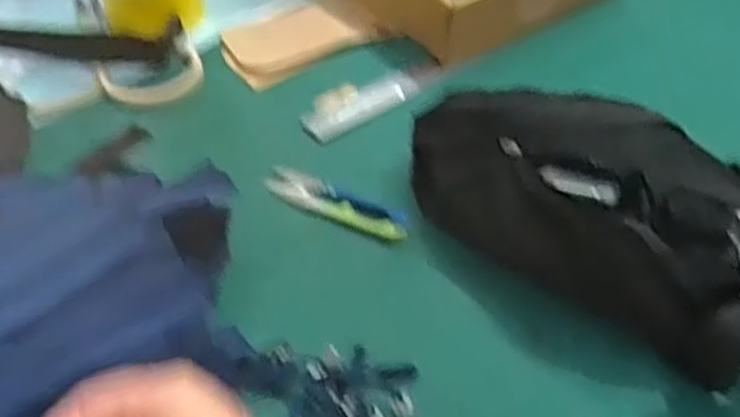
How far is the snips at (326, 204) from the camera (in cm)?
62.8
